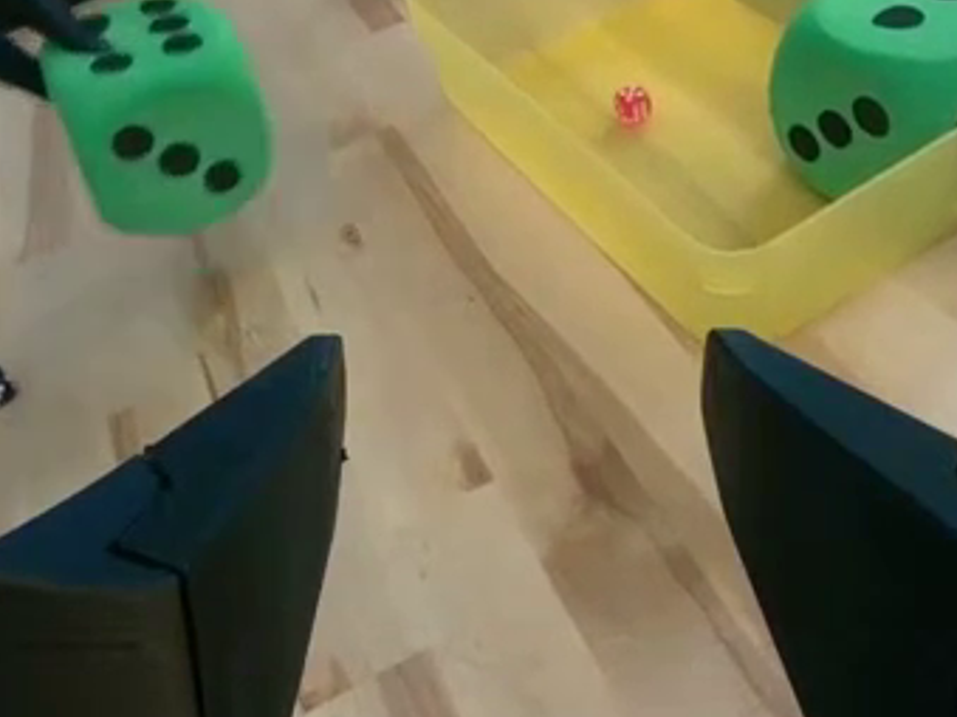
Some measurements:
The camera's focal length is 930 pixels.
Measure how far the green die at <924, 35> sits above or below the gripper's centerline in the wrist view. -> up by 0.5 centimetres
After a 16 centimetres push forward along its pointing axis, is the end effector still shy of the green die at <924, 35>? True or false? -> true
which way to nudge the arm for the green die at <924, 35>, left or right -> right
